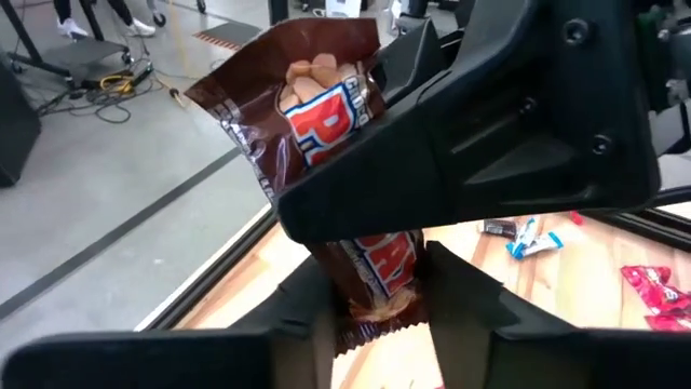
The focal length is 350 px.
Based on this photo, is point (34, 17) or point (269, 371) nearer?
point (269, 371)

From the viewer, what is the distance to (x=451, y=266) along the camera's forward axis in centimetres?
8.7

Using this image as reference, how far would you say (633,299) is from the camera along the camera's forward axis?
0.528 m

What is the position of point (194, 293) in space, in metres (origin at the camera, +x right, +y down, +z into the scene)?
(-0.218, 0.135, 0.493)

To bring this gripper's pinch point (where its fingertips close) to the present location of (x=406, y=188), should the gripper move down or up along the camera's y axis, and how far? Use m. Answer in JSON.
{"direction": "up", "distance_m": 0.021}

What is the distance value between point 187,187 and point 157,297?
0.680 meters

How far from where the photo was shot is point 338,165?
0.069 meters

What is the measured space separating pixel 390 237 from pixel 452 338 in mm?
25

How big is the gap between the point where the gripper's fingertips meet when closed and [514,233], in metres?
0.566

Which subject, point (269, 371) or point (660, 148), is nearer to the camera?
point (269, 371)

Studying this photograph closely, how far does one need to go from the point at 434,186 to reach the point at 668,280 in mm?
696

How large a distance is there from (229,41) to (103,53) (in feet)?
3.501

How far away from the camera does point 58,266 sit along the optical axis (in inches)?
59.27

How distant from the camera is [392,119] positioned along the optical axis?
0.231 ft

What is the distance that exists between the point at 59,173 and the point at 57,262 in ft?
2.204

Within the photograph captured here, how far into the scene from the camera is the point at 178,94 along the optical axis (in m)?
2.599

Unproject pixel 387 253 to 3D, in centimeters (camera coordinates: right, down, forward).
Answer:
(0.9, 1.3, 8.3)

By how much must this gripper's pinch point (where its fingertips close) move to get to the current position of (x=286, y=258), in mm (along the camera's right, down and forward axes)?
(-108, 77, 445)

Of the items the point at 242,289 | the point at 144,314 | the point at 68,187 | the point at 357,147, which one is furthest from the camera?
the point at 68,187

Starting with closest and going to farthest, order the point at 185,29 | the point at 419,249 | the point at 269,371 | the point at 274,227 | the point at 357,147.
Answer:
1. the point at 269,371
2. the point at 357,147
3. the point at 419,249
4. the point at 274,227
5. the point at 185,29

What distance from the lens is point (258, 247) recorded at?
1.864 ft

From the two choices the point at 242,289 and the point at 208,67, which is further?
the point at 208,67

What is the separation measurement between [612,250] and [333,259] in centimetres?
69.4

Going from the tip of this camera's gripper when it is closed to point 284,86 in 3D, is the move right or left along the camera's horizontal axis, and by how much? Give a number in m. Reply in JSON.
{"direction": "left", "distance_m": 0.023}

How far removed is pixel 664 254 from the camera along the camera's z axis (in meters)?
0.595

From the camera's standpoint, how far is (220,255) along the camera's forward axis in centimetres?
53.9

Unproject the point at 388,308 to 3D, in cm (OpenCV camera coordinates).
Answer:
(1.0, 2.8, 8.8)
